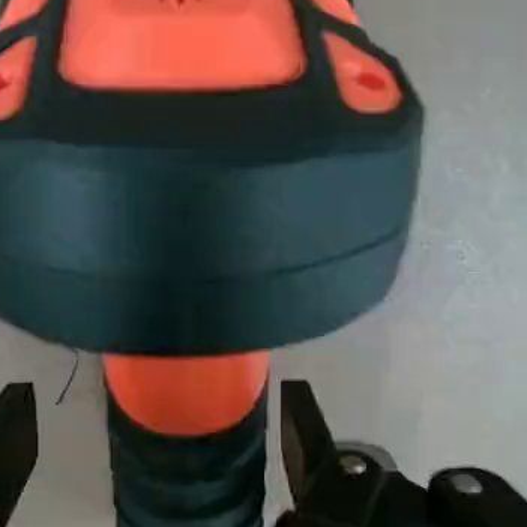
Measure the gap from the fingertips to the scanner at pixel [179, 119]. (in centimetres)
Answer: Around 10.9 centimetres to the scanner at pixel [179, 119].
